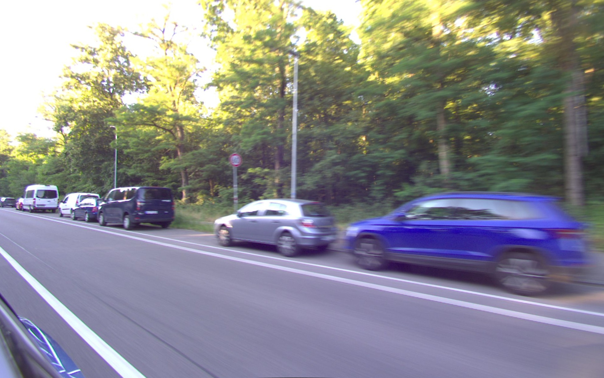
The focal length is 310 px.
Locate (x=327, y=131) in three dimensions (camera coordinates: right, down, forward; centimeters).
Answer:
(148, -272, 1568)

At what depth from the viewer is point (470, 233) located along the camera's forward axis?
5.30 metres

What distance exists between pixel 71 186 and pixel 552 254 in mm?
60887

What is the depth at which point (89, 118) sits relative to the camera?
33.2 metres

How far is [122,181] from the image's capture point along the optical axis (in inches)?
1311

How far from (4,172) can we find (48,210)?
235ft

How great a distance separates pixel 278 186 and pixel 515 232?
58.5 ft

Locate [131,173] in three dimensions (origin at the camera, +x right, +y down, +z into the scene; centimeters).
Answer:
(-1628, -135, 3077)

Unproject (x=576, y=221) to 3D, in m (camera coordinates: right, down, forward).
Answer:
(4.09, 0.48, 4.61)

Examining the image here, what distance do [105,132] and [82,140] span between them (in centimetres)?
277

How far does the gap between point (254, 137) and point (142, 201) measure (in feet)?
26.9

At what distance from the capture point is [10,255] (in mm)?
7766

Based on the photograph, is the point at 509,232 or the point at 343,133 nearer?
the point at 509,232

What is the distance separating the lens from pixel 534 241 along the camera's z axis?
15.6ft

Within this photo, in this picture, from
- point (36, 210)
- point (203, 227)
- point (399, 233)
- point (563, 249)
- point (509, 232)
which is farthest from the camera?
point (36, 210)

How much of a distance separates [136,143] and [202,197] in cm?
858

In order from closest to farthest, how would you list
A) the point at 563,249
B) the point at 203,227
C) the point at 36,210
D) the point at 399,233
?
1. the point at 563,249
2. the point at 399,233
3. the point at 203,227
4. the point at 36,210

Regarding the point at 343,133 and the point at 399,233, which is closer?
the point at 399,233

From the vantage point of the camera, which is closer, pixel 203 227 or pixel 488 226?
pixel 488 226

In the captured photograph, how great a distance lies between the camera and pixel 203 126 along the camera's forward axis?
33.2 metres

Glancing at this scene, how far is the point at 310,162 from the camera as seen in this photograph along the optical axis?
20519 millimetres

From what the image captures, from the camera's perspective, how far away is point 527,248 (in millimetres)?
5056

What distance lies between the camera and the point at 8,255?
7750 mm
